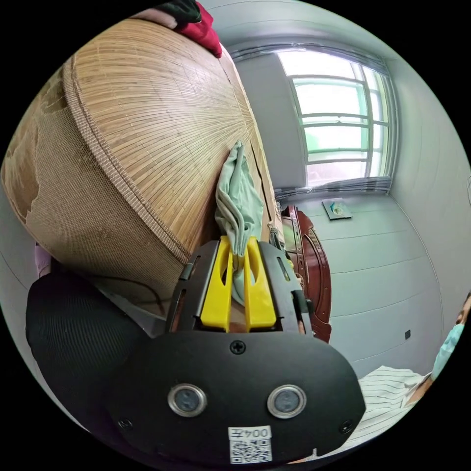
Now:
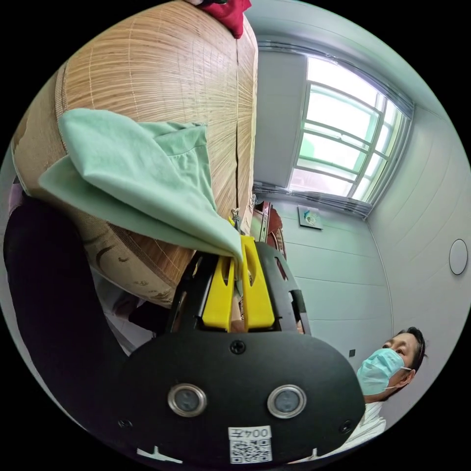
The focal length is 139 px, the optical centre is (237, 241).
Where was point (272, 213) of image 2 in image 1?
[300, 215]
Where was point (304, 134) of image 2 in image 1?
[305, 129]
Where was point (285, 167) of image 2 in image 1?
[299, 167]
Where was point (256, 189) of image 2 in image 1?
[277, 196]
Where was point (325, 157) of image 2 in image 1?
[331, 145]
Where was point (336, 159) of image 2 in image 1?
[342, 144]
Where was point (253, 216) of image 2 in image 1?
[282, 223]
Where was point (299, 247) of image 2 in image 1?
[335, 241]
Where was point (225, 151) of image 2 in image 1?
[251, 171]
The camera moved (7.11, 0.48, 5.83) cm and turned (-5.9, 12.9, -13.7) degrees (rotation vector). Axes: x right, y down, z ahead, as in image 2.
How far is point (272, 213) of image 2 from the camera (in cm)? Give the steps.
In image 1: (300, 215)
Lens distortion: small
Without the rotation = (300, 215) rotated by (5.9, -12.9, 13.7) degrees = (272, 214)
Disparity in y = 214 − 213 = 1 px, too small to triangulate
Depth ≈ 264.3 cm
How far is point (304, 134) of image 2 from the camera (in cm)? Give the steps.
In image 1: (305, 129)
Lens distortion: too large to triangulate
Depth ≈ 189.1 cm
